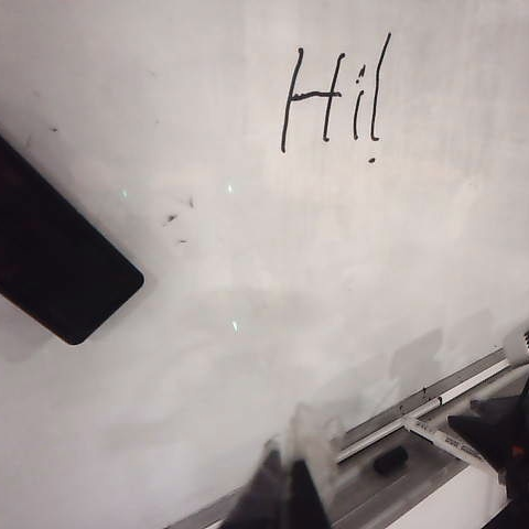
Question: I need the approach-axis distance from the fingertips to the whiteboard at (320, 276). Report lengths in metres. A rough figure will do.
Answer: 0.26 m

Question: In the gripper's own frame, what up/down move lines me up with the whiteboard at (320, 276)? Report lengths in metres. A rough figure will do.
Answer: down 0.11 m

